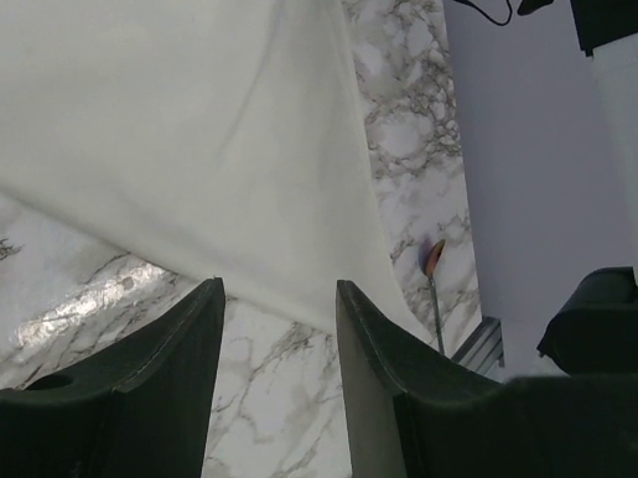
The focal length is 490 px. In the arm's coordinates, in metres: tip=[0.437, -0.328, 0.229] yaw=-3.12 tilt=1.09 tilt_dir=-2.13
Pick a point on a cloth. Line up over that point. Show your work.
Cloth: pixel (145, 82)
Going straight down, the gripper lands at: (42, 250)
Error right in the image ≈ 0.065 m
Error up in the image ≈ 0.111 m
Image right, in the arm's axes = (cos(yaw), sin(yaw)) = (cos(-3.12), sin(-3.12)) = (-1.000, -0.022)
Image up, in the arm's axes = (-sin(yaw), cos(yaw)) = (0.022, -1.000)
Move = error right × image right + error up × image up = 0.065 × (-1.000, -0.022) + 0.111 × (0.022, -1.000) = (-0.063, -0.112) m
Target = tip + move = (0.437, -0.328) + (-0.063, -0.112) = (0.374, -0.440) m
Distance to move = √((-0.063)² + (-0.112)²) = 0.129 m
Already lined up (within 0.02 m)? 0.129 ≥ 0.02, so no
